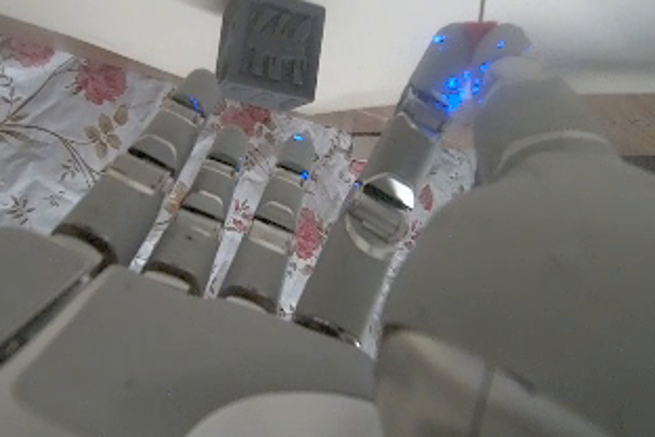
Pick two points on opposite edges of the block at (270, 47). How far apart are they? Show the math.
Real span ≈ 5.8 cm
Edges: (221, 41), (317, 54)
Apparent span = √((317 − 221)² + (54 − 41)²) = 97 px
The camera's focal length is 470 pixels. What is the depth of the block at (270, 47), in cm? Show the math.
Distance from the camera = focal length × real span / apparent span = 470 × 5.8 / 97 = 28.1 cm
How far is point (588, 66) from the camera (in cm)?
31.6
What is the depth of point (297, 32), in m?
0.279
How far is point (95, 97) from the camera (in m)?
0.595
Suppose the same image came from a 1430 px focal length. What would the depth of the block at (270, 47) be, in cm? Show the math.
Distance from the camera = focal length × real span / apparent span = 1430 × 5.8 / 97 = 85.5 cm
